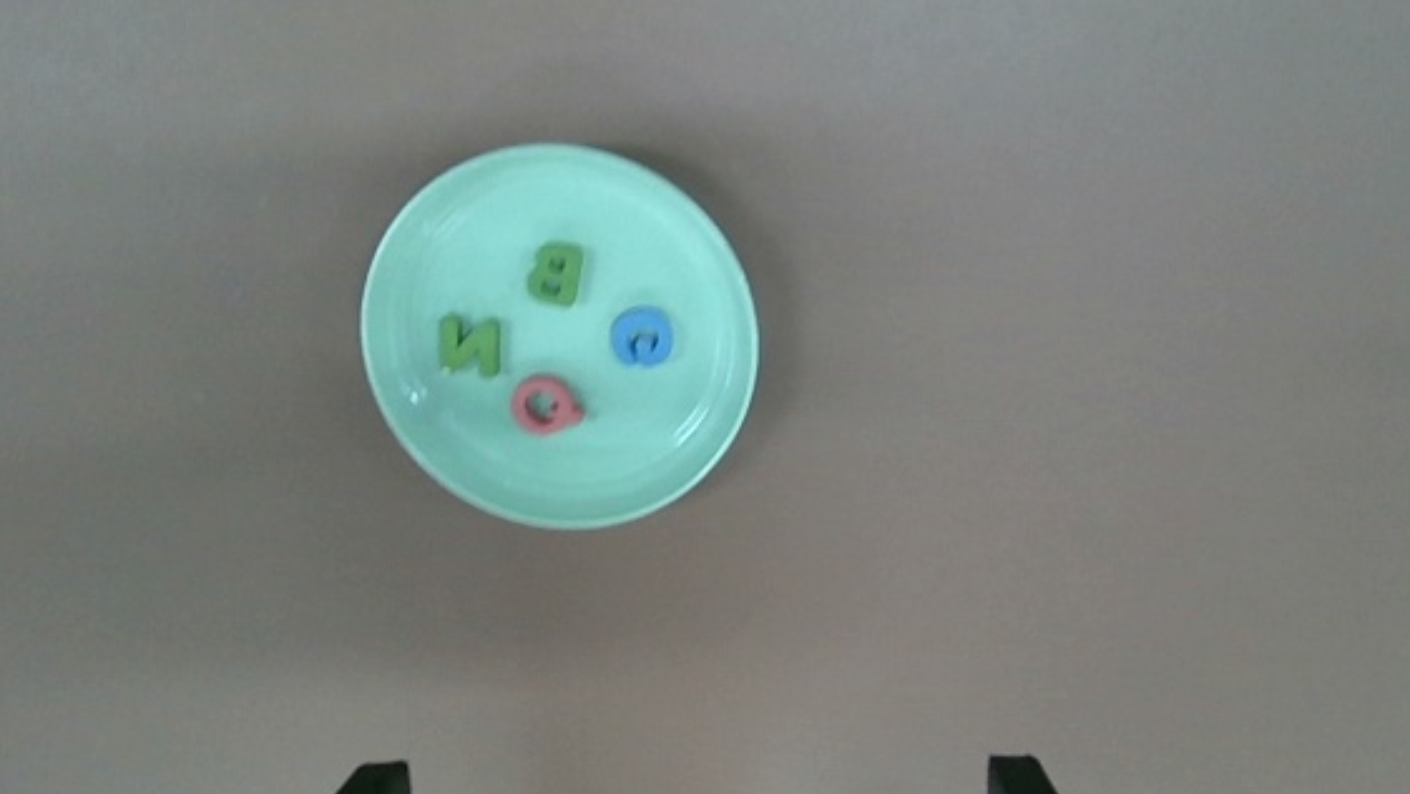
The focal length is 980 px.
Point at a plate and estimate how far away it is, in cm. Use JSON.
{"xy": [561, 327], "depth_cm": 50.7}
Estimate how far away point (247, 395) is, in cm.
52.5
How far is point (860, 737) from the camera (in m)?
0.60
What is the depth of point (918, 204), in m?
0.49
